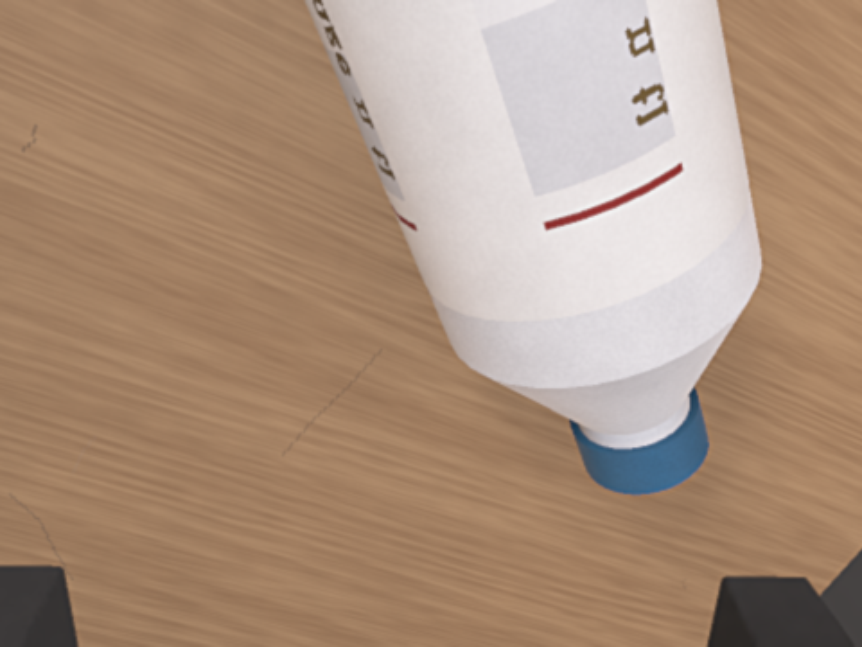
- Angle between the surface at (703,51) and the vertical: 49 degrees
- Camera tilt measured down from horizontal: 58 degrees
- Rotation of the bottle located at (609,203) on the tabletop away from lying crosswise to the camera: 70 degrees
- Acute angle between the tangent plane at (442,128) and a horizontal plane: 40 degrees
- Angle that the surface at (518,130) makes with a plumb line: 71 degrees
